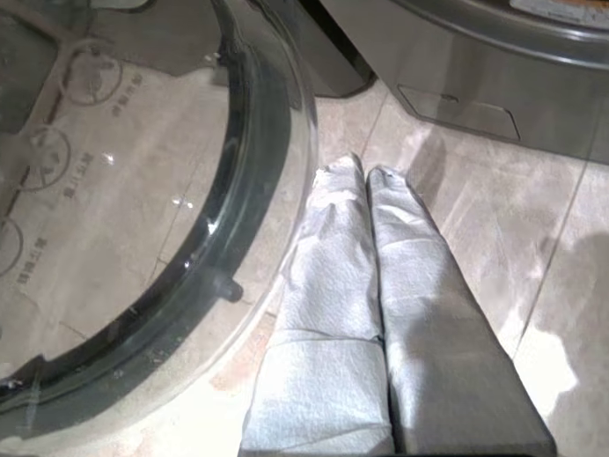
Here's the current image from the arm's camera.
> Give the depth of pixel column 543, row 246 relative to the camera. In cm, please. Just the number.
78.8
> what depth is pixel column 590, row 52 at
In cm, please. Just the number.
50.0
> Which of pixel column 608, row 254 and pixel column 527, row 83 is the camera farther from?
pixel column 608, row 254
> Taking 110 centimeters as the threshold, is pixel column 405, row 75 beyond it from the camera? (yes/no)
no
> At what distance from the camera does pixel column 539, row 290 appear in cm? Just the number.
77.6
